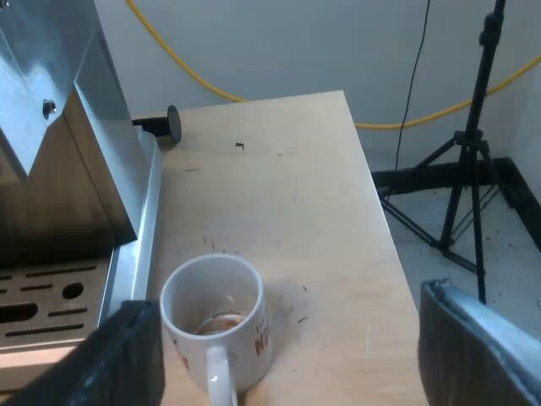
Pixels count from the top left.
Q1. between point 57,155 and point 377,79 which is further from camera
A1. Point 377,79

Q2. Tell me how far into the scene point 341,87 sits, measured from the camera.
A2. 134.2 cm

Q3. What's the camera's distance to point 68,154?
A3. 43.4 cm

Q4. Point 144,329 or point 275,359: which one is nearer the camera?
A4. Point 144,329

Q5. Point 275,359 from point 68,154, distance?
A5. 25.3 cm

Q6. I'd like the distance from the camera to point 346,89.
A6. 134.5 cm

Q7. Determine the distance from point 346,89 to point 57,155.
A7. 101.8 cm

